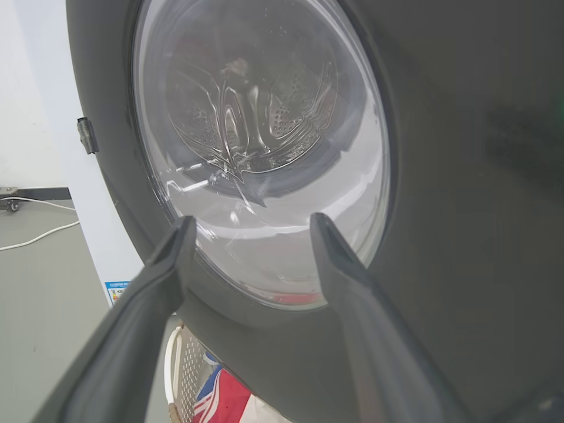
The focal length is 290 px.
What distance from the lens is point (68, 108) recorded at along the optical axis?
0.36 meters

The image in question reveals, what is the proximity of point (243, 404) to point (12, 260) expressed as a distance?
79.3cm

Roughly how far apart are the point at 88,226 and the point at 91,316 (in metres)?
0.30

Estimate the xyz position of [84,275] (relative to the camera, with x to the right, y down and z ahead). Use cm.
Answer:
(-52.7, 17.1, 74.1)

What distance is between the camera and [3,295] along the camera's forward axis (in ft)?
2.17

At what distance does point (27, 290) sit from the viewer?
0.68 meters

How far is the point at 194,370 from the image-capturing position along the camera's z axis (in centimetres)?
48.8

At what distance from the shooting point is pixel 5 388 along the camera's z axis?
495mm

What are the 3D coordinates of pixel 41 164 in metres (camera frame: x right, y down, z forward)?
(-0.840, -0.165, 0.941)

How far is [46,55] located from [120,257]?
13.25 inches

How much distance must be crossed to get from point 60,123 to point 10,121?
0.76 m

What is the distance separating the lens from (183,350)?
46.2 cm

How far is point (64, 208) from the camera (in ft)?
3.23

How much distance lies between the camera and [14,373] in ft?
1.70

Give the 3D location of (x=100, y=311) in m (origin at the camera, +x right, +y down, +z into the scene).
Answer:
(-0.425, 0.234, 0.652)

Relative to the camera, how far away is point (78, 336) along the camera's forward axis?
1.955 feet
